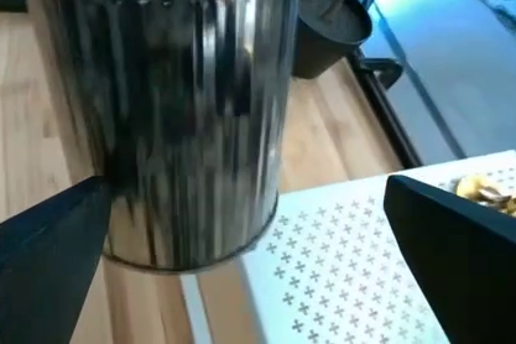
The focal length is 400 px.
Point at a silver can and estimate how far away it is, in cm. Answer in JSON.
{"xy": [162, 10], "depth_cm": 8.5}
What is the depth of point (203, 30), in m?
0.088
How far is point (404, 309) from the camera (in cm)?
26.6
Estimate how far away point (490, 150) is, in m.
1.933
